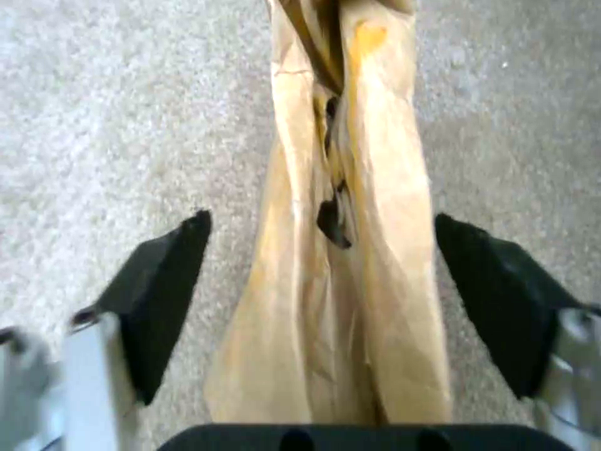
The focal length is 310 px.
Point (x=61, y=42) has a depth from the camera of 23.8 cm.
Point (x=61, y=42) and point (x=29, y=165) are 8.7 cm apart.
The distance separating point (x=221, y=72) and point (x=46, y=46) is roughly 14.6 cm.
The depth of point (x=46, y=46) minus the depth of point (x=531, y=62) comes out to 3.5 cm.
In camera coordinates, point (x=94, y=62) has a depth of 22.8 cm.
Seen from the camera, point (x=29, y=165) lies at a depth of 19.9 cm.
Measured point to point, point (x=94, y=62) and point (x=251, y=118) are 13.2 cm apart.
